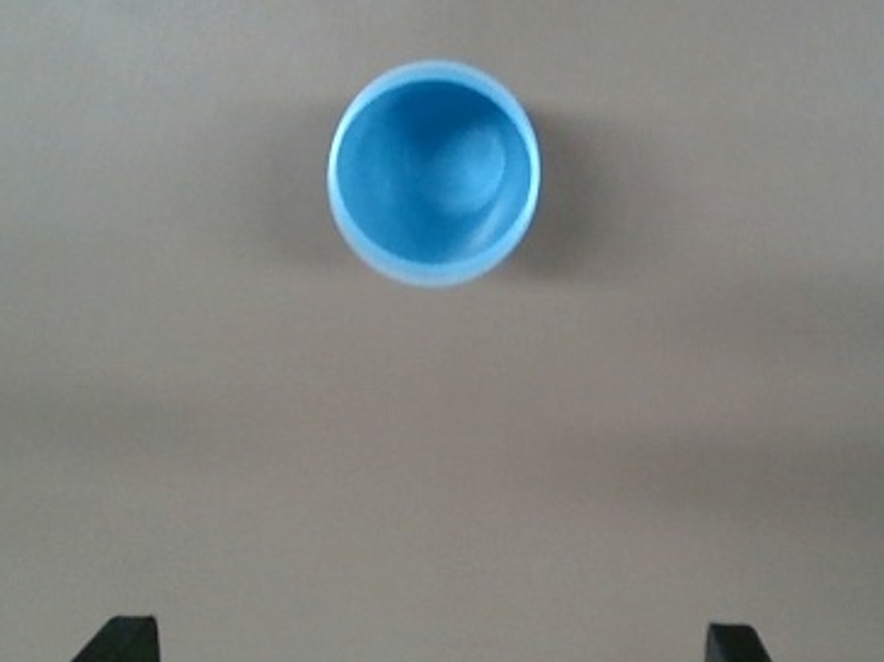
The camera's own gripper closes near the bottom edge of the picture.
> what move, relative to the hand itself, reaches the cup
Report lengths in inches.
left by 0.7 inches, up by 3.4 inches, forward by 11.8 inches
